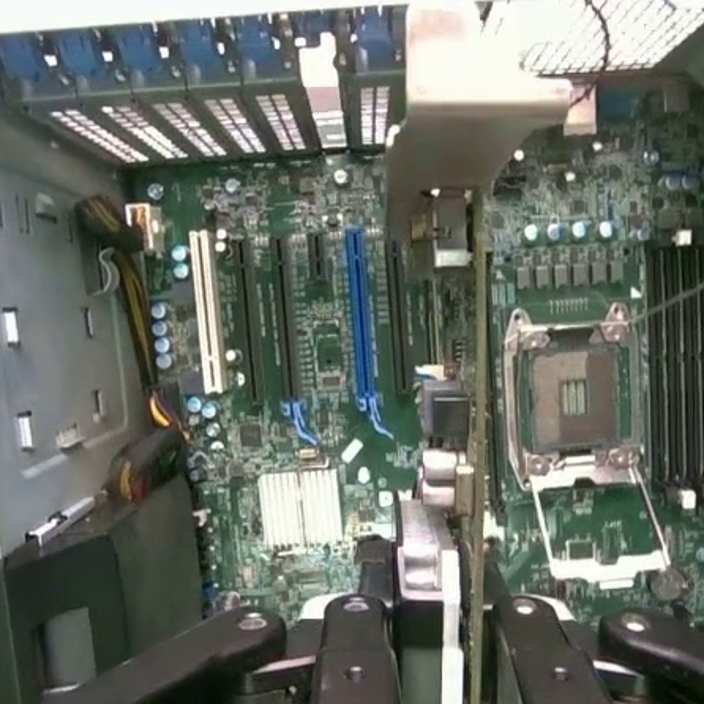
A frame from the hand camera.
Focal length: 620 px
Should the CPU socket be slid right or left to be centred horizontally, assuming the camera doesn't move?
left
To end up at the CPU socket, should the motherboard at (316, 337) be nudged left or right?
right
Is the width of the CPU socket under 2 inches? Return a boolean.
False
